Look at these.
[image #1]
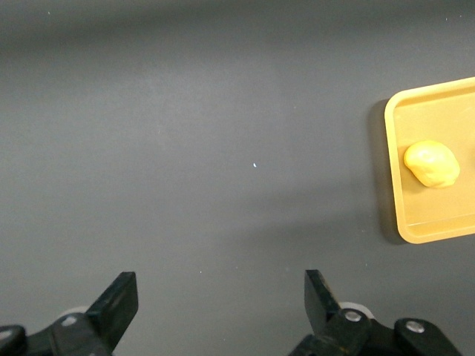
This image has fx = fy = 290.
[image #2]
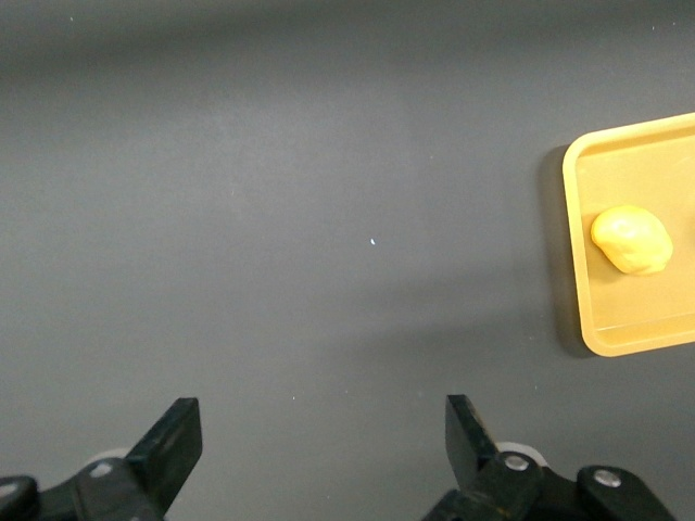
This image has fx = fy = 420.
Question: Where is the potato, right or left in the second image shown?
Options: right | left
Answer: right

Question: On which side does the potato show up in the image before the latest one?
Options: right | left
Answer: right

